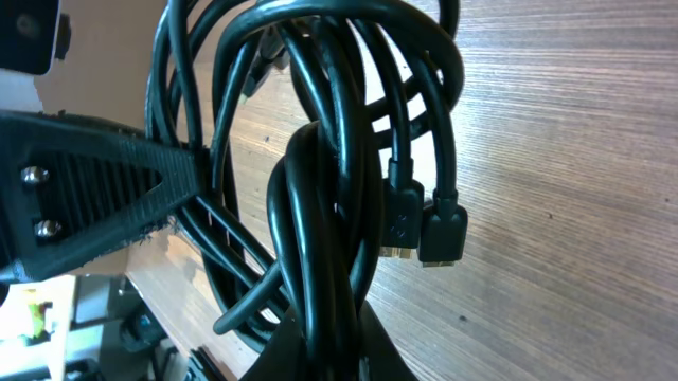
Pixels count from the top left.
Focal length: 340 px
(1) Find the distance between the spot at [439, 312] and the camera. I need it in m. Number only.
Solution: 0.300
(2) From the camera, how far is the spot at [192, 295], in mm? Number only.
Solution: 607
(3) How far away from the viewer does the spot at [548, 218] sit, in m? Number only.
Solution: 0.247
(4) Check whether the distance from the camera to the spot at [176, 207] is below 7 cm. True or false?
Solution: false
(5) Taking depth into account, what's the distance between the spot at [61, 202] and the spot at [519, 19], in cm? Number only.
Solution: 31.4
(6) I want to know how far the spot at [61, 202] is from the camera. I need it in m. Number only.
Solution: 0.128
